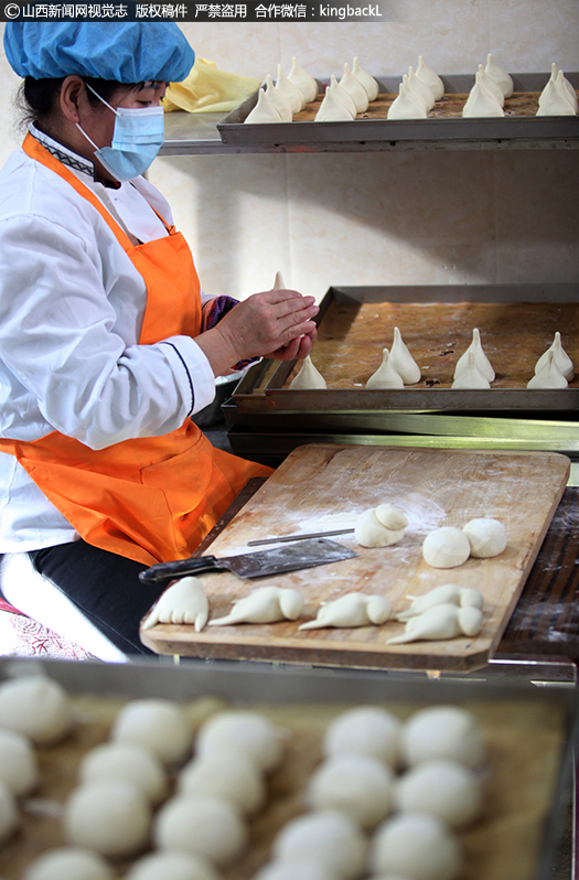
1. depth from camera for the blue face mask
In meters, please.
1.97 metres.
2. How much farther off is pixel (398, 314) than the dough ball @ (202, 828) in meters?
1.65 metres.
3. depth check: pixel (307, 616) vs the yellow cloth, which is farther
The yellow cloth.
